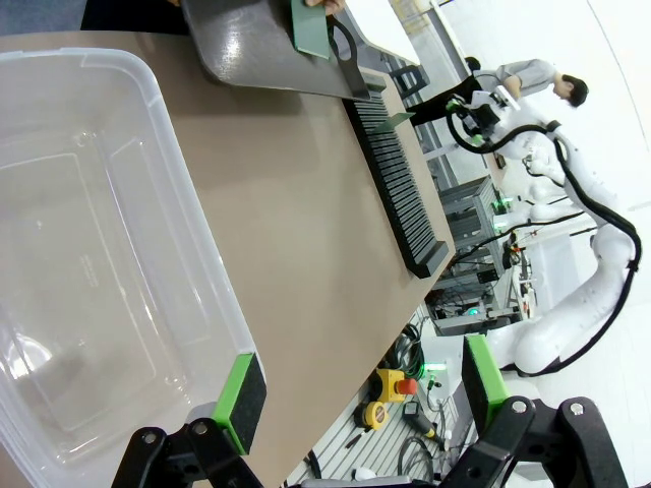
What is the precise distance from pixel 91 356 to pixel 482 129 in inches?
34.43

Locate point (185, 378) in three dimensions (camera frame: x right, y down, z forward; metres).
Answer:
(-0.141, 0.131, 0.339)

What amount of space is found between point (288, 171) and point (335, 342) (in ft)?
0.885

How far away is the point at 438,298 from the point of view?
2.902 metres

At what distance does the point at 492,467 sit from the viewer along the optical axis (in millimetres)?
69

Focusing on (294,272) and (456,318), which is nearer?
(294,272)

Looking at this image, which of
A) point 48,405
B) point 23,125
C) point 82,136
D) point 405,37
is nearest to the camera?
point 48,405

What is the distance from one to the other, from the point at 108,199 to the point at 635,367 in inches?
167.58

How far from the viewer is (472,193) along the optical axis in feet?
7.940

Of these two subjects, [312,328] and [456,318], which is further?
[456,318]

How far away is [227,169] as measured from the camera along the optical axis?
456mm

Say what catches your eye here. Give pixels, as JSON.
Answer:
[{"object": "clear tub", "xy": [92, 263]}]

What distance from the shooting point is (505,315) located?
2555mm

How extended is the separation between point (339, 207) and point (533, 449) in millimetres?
573

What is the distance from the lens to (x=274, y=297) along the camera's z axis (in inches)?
18.48

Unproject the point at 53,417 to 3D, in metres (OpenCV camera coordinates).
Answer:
(-0.227, 0.140, 0.224)

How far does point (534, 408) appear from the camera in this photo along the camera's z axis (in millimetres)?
88

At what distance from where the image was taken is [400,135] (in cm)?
94.4
